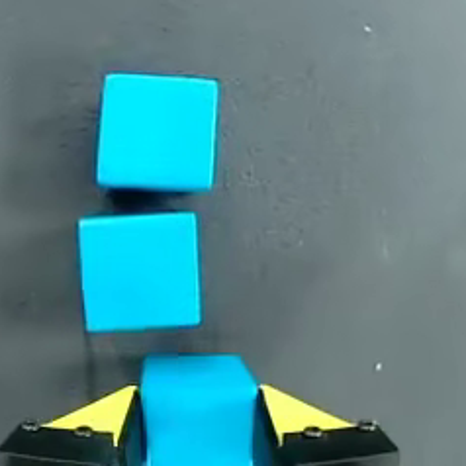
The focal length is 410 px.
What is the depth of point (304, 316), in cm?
14.3
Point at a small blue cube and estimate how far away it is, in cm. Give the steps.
Position in the image: (159, 120)
Endpoints: (101, 130), (214, 137)
Size in the image = sqrt((214 - 101)**2 + (137 - 130)**2) = 113 px
Physical size ~ 3.0 cm
Depth = focal length * physical size / size in the image = 410 * 3.0 / 113 = 10.9 cm
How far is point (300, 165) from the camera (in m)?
0.141
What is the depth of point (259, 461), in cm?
9.1
